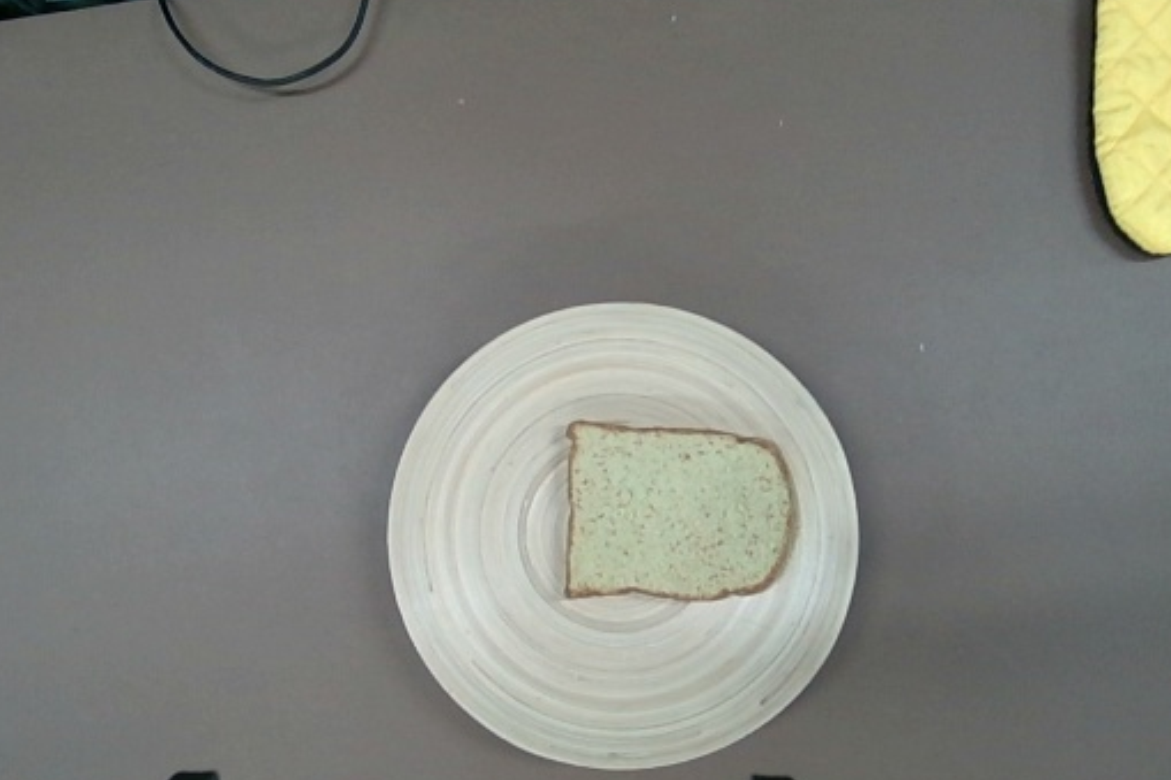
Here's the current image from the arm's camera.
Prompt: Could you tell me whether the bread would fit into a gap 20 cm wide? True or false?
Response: True.

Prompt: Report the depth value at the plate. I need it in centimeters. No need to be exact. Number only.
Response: 60

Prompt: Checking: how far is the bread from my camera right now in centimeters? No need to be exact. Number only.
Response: 58

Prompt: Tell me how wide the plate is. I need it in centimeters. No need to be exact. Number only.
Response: 30

